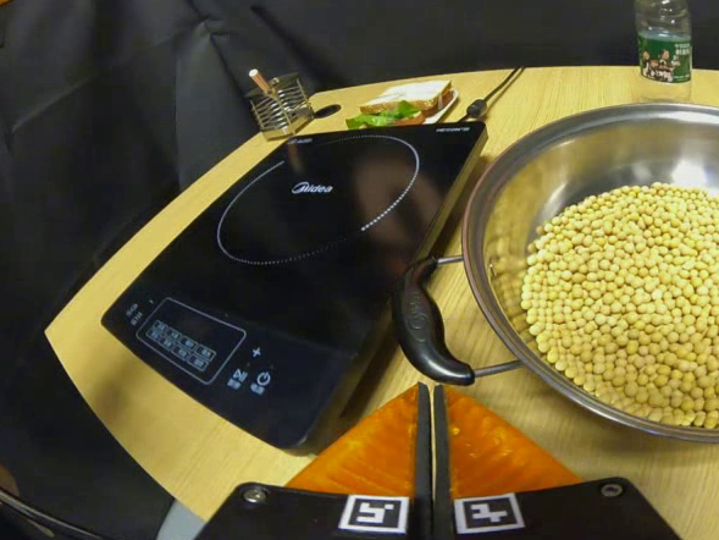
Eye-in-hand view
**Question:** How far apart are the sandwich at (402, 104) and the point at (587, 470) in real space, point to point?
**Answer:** about 47.4 centimetres

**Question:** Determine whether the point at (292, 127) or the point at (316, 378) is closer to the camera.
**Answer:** the point at (316, 378)

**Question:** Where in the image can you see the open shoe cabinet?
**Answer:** no open shoe cabinet visible

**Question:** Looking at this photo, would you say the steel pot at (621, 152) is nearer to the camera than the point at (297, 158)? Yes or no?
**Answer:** yes

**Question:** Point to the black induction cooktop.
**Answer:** (303, 249)

